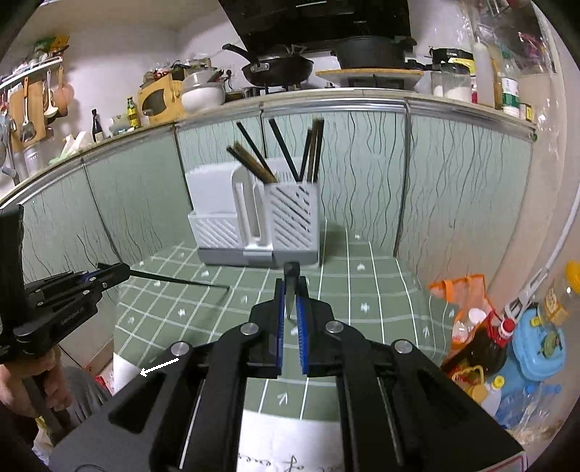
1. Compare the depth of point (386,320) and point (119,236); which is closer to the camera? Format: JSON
{"value": "point (386,320)"}
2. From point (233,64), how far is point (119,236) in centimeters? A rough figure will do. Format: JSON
{"value_cm": 122}
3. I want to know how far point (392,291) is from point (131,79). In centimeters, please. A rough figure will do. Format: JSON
{"value_cm": 169}
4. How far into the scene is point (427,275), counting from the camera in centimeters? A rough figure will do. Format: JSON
{"value_cm": 66}
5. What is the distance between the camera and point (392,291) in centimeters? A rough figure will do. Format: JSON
{"value_cm": 33}
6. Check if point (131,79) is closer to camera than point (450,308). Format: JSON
{"value": false}
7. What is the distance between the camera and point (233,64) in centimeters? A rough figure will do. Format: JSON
{"value_cm": 110}
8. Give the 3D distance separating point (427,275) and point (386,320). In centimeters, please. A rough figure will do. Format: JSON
{"value_cm": 51}
